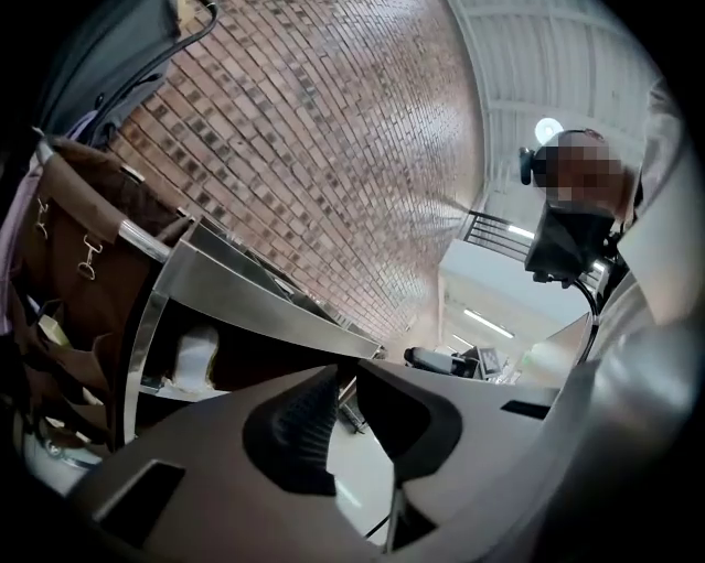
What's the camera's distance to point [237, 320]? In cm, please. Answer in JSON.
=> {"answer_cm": 23}
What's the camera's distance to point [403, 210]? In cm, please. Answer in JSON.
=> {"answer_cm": 123}
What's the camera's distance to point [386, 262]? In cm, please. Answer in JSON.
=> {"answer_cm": 138}
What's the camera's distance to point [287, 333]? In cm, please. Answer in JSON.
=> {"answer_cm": 31}
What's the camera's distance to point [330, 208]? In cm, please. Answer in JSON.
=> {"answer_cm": 80}
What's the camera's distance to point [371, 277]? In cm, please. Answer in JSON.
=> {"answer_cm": 130}
